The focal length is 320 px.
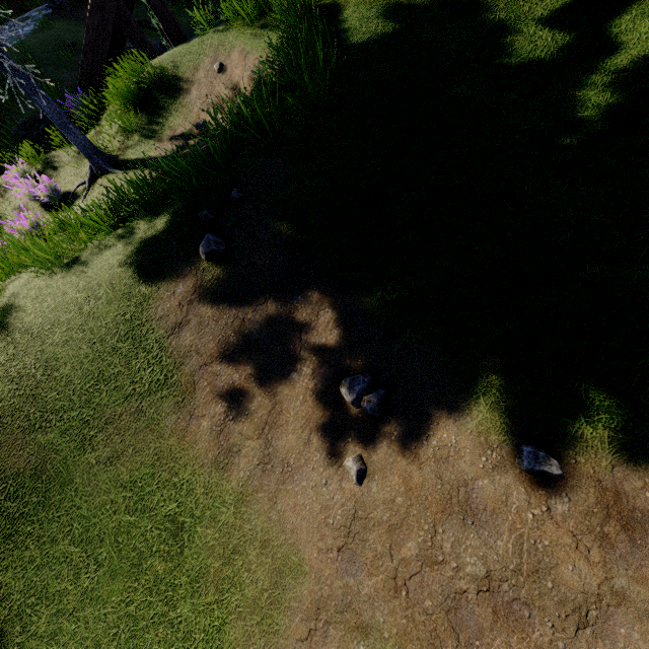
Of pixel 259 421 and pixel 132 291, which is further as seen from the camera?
pixel 132 291

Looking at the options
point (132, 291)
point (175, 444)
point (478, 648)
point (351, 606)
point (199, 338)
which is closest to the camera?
point (478, 648)

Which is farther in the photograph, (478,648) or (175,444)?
(175,444)

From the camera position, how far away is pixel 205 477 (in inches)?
121

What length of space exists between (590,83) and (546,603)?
15.8 ft

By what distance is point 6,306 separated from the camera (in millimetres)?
4488

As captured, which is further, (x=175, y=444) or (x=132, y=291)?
(x=132, y=291)

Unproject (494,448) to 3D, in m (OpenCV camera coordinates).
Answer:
(1.14, 0.84, 2.19)

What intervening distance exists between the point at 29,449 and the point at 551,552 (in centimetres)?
486

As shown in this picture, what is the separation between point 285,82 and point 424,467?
190 inches

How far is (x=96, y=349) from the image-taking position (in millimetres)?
3822

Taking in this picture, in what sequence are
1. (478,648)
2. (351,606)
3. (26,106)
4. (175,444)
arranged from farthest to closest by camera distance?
(26,106) > (175,444) > (351,606) > (478,648)

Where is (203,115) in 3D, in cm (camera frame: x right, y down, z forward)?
(-232, -401, 622)

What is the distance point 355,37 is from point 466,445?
534 centimetres

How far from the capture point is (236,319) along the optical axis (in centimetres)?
358

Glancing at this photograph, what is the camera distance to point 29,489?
346 centimetres

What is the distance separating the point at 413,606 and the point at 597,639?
0.91 metres

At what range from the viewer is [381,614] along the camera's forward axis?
2.06 metres

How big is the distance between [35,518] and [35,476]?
419mm

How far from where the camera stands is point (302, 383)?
3123 mm

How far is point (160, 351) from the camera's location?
3.65 meters

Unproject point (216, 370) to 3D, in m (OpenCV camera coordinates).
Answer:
(-1.15, 0.49, 3.44)

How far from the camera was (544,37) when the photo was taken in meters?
3.93
